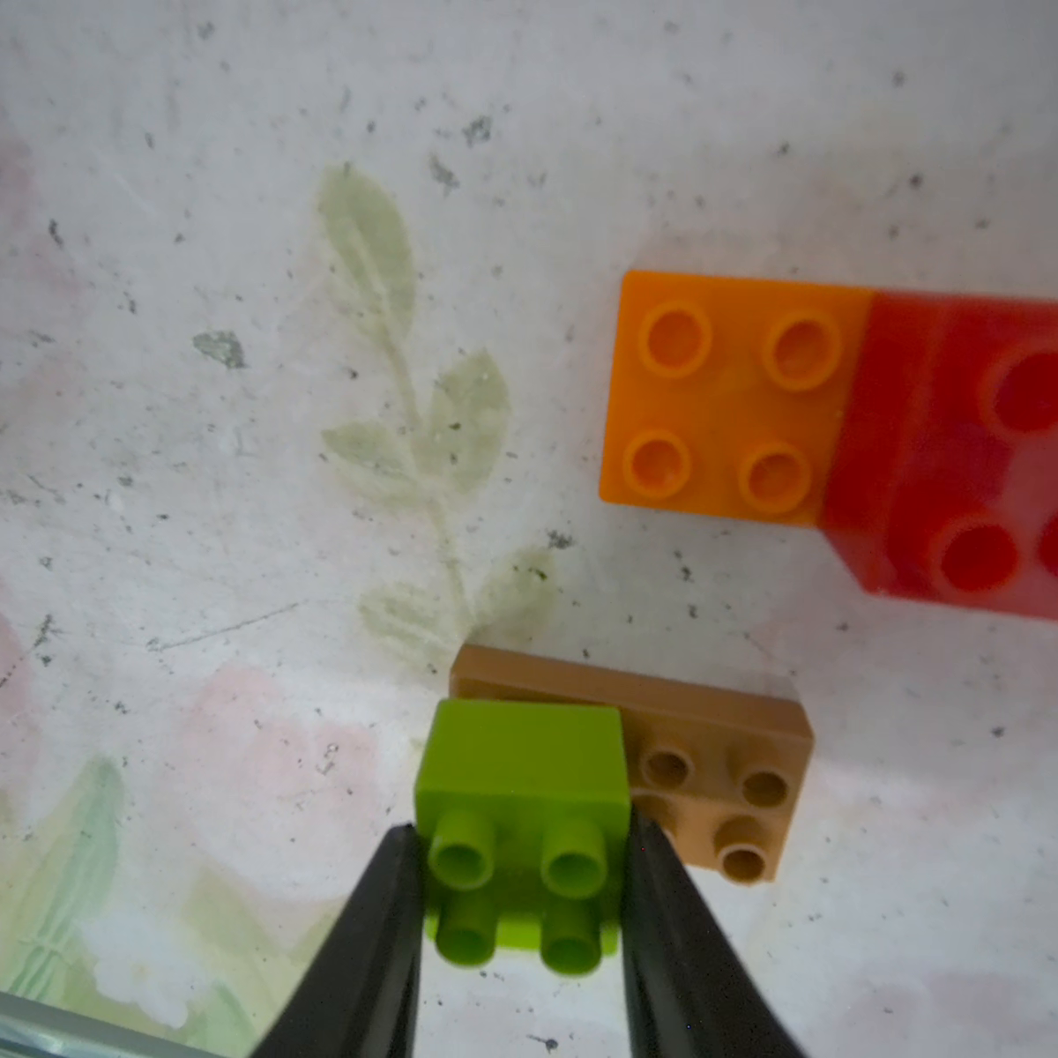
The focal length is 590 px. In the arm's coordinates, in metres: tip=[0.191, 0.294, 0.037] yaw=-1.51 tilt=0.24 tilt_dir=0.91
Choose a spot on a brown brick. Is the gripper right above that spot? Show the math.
Brown brick: at (731, 786)
Spot straight below the gripper: (517, 855)
Offset right in the image ≈ 0.035 m
Offset up in the image ≈ 0.005 m
Image right, in the arm's axes = (cos(yaw), sin(yaw)) = (cos(-1.51), sin(-1.51)) = (0.061, -0.998)
Image up, in the arm's axes = (-sin(yaw), cos(yaw)) = (0.998, 0.061)
Move = offset right × image right + offset up × image up = 0.035 × (0.061, -0.998) + 0.005 × (0.998, 0.061) = (0.007, -0.035) m
Goal = tip + move = (0.191, 0.294) + (0.007, -0.035) = (0.198, 0.259) m
Length of the move = √(0.007² + (-0.035)²) = 0.036 m
Lined up (within 0.02 m)? 0.036 ≥ 0.02, so no
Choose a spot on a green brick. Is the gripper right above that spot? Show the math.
Green brick: at (524, 760)
Spot straight below the gripper: (517, 855)
Offset right in the image ≈ 0.001 m
Offset up in the image ≈ 0.016 m
Image right, in the arm's axes = (cos(yaw), sin(yaw)) = (cos(-1.51), sin(-1.51)) = (0.061, -0.998)
Image up, in the arm's axes = (-sin(yaw), cos(yaw)) = (0.998, 0.061)
Move = offset right × image right + offset up × image up = 0.001 × (0.061, -0.998) + 0.016 × (0.998, 0.061) = (0.016, 0.000) m
Goal = tip + move = (0.191, 0.294) + (0.016, 0.000) = (0.207, 0.294) m
Length of the move = √(0.016² + 0.000²) = 0.016 m
Lined up (within 0.02 m)? 0.016 < 0.02, so yes
